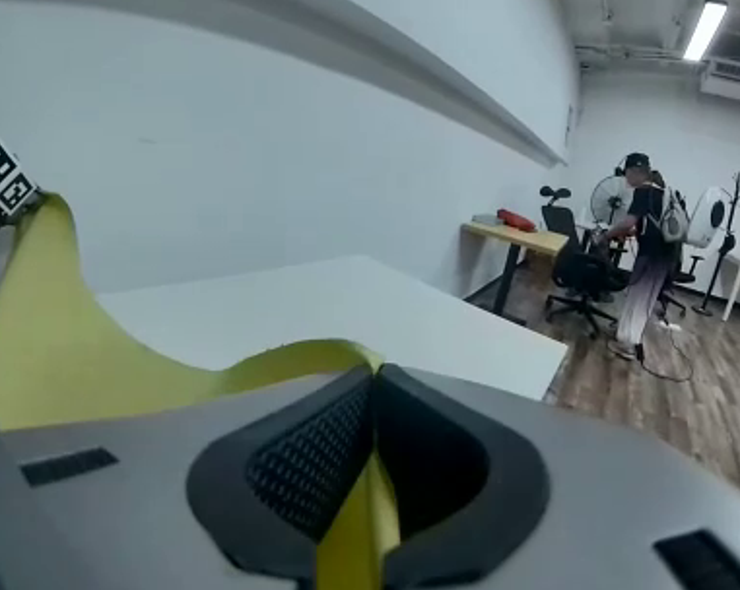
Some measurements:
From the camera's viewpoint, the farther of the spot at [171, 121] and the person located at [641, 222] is the person located at [641, 222].
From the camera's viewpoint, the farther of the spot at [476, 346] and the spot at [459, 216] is the spot at [459, 216].
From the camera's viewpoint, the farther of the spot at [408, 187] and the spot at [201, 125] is the spot at [408, 187].
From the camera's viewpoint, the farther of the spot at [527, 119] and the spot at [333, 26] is the spot at [527, 119].
